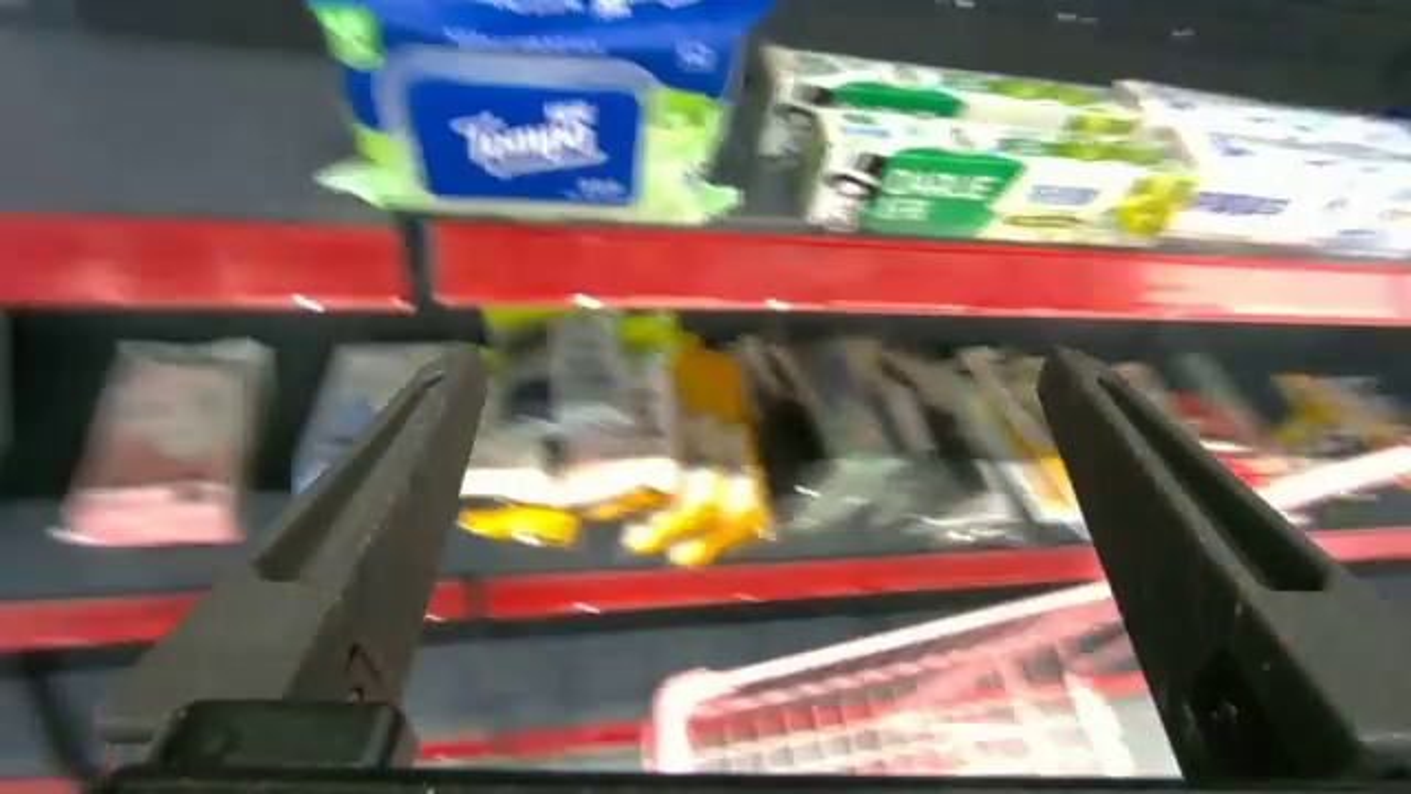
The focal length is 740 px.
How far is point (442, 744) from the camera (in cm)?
91.5
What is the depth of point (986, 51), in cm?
56.9
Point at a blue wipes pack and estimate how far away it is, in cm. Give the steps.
Pixel: (541, 106)
Opposite edges: (349, 111), (728, 111)
Apparent size = 728 - 349 = 379 px
Real size ~ 15.9 cm
Distance from the camera = focal length * real size / apparent size = 740 * 15.9 / 379 = 31.0 cm
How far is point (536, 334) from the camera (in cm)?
74.7
